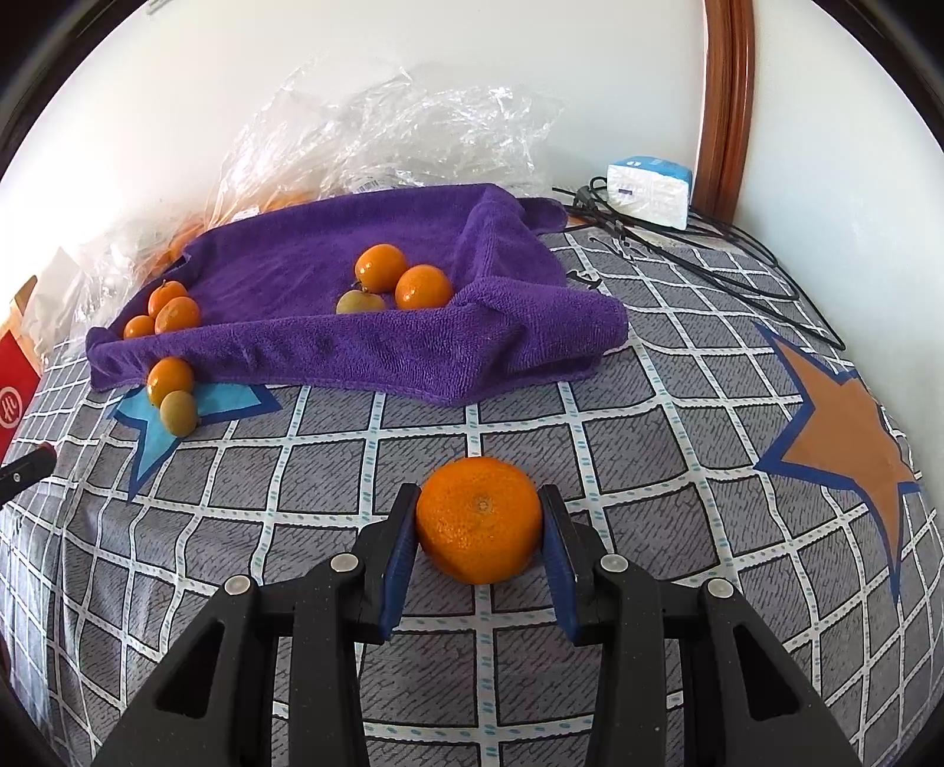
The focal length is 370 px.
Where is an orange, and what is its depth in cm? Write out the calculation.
Location: (477, 507)
Edges: (416, 520), (541, 520)
Span in the image = 541 - 416 = 125 px
Real span ≈ 3.6 cm
Depth = focal length * real span / span in the image = 370 * 3.6 / 125 = 10.7 cm
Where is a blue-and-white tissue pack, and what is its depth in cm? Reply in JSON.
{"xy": [643, 187], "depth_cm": 29.6}
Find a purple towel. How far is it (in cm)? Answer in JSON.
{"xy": [266, 281], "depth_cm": 25.1}
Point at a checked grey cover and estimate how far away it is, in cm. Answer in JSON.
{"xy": [650, 448], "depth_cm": 13.4}
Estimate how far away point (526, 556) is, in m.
0.097
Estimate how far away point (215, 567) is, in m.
0.108
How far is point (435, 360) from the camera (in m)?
0.152
